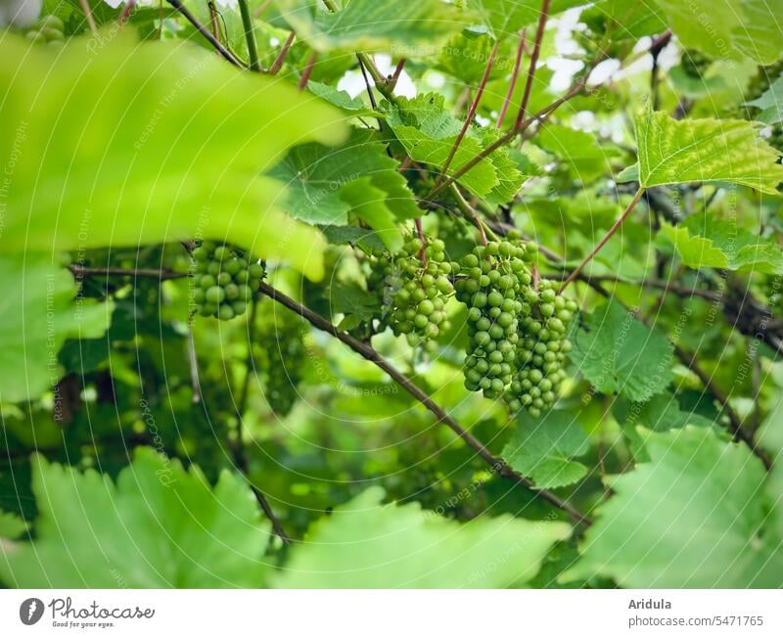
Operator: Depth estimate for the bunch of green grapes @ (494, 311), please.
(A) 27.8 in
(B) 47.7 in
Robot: (A) 27.8 in
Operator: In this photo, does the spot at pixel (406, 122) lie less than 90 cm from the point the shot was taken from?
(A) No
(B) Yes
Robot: (B) Yes
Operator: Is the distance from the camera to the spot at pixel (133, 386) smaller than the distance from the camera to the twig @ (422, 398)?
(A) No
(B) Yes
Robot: (A) No
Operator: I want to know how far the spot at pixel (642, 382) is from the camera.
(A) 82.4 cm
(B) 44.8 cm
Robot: (A) 82.4 cm
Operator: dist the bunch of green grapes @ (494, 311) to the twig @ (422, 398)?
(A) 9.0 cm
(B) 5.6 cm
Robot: (A) 9.0 cm
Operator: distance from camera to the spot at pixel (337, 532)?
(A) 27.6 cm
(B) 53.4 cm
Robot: (B) 53.4 cm
